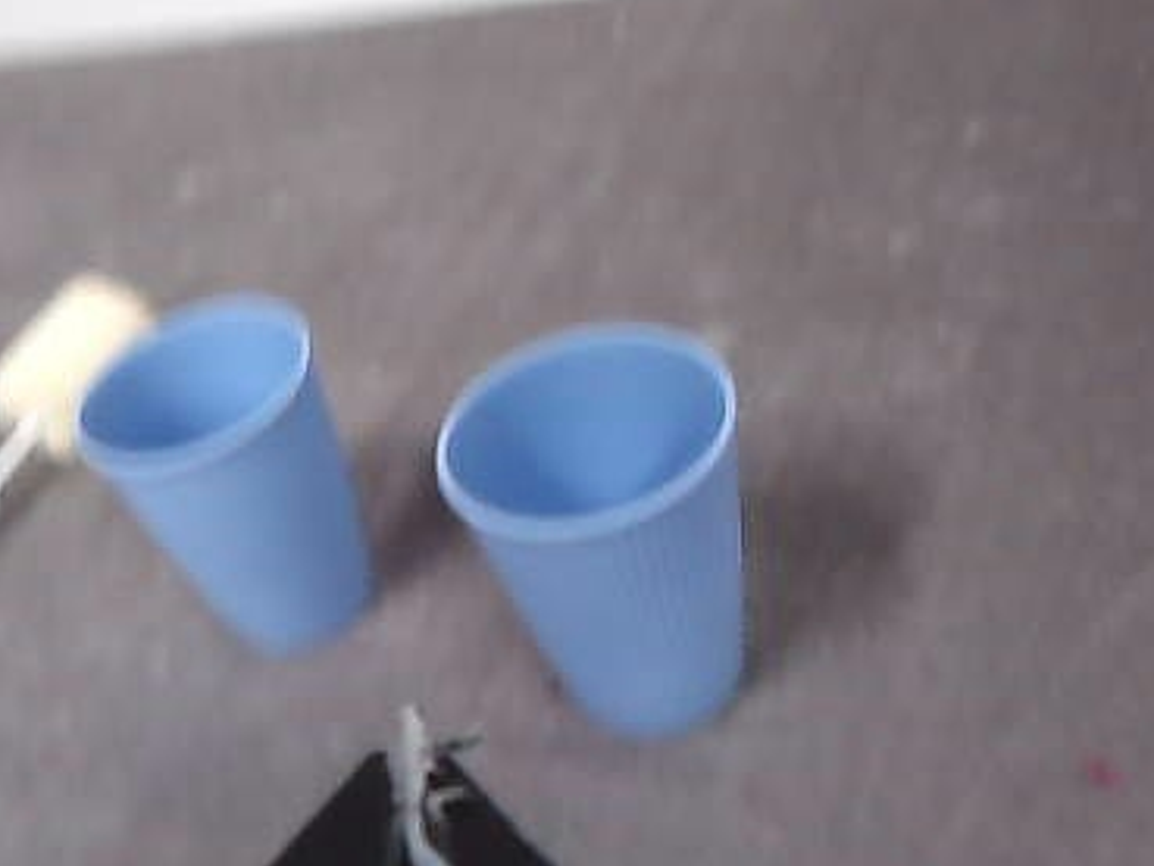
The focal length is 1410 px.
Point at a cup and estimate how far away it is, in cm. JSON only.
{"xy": [586, 458], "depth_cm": 42.9}
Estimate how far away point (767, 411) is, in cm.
51.7
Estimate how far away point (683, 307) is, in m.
0.57
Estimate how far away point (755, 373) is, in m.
0.53
